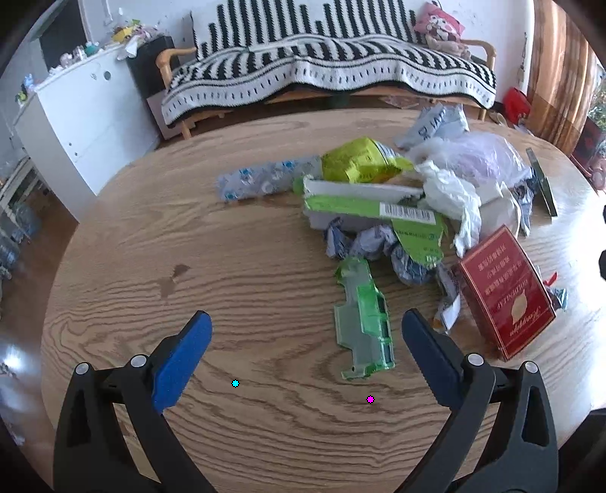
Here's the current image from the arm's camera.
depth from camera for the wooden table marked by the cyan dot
0.140 m.
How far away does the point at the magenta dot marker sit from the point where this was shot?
0.125 m.
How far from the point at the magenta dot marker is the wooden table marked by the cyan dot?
0.094 m.
